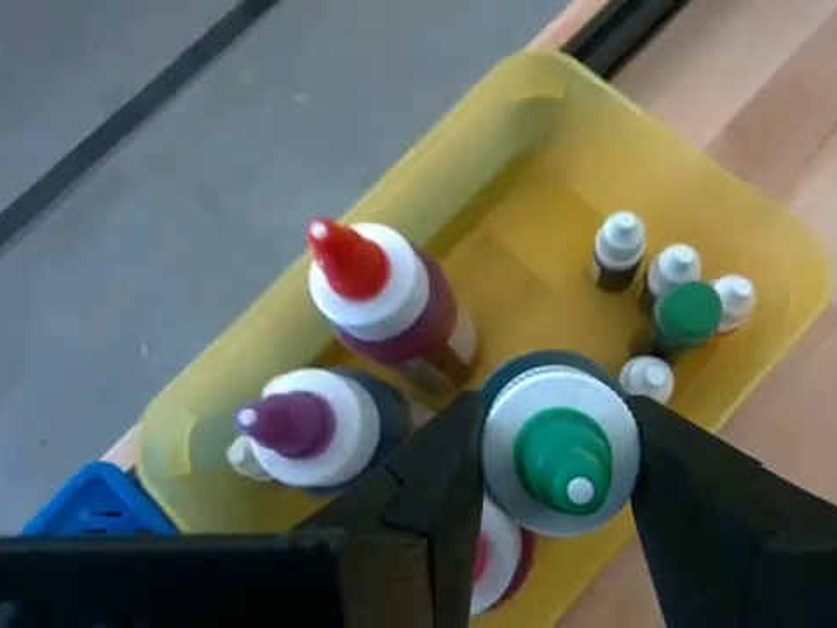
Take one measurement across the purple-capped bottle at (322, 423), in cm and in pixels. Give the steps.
True size ≈ 3.4 cm
Opposite edges: (270, 476), (371, 375)
Size in the image = sqrt((371 - 270)^2 + (476 - 375)^2) = 143 px
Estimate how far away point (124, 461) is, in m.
0.226
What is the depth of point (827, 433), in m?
0.212
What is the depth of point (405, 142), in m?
1.206
